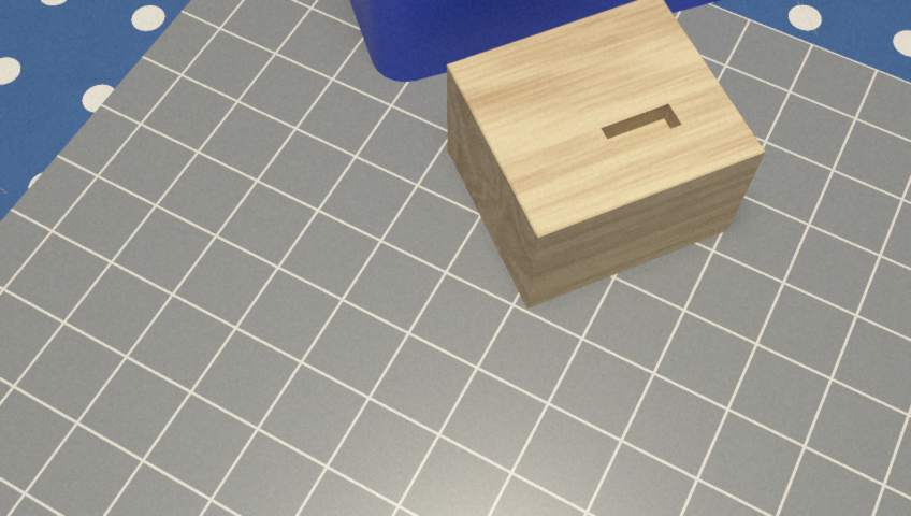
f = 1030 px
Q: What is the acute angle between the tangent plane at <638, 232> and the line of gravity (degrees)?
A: 0°.
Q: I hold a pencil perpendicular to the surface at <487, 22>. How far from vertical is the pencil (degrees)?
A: 90°.
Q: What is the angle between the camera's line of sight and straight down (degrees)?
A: 28°.
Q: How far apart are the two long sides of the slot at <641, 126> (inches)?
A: 0.3 inches.
